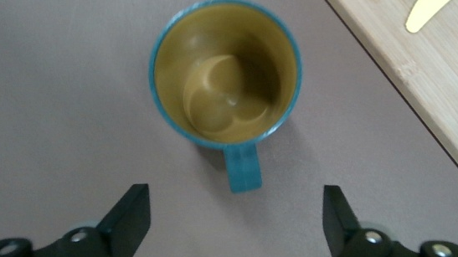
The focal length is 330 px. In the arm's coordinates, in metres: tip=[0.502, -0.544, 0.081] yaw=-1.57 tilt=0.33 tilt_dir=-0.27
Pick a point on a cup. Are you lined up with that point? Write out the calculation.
Cup: pixel (226, 67)
Going straight down, the gripper lands at: (233, 190)
Offset right in the picture ≈ -0.005 m
Offset up in the picture ≈ 0.100 m
Picture right, in the arm's axes = (cos(yaw), sin(yaw)) = (cos(-1.57), sin(-1.57)) = (0.001, -1.000)
Picture up, in the arm's axes = (-sin(yaw), cos(yaw)) = (1.000, 0.001)
Move = offset right × picture right + offset up × picture up = -0.005 × (0.001, -1.000) + 0.100 × (1.000, 0.001) = (0.100, 0.005) m
New position = tip + move = (0.502, -0.544) + (0.100, 0.005) = (0.602, -0.539) m
Distance to move = √(0.100² + 0.005²) = 0.100 m
Lined up (within 0.02 m)? 0.100 ≥ 0.02, so no
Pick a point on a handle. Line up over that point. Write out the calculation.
Handle: pixel (243, 168)
Going straight down, the gripper lands at: (233, 190)
Offset right in the picture ≈ 0.005 m
Offset up in the picture ≈ 0.019 m
Picture right, in the arm's axes = (cos(yaw), sin(yaw)) = (cos(-1.57), sin(-1.57)) = (0.001, -1.000)
Picture up, in the arm's axes = (-sin(yaw), cos(yaw)) = (1.000, 0.001)
Move = offset right × picture right + offset up × picture up = 0.005 × (0.001, -1.000) + 0.019 × (1.000, 0.001) = (0.019, -0.005) m
New position = tip + move = (0.502, -0.544) + (0.019, -0.005) = (0.521, -0.549) m
Distance to move = √(0.019² + (-0.005)²) = 0.01965 m
Lined up already (within 0.02 m)? 0.01965 < 0.02, so yes
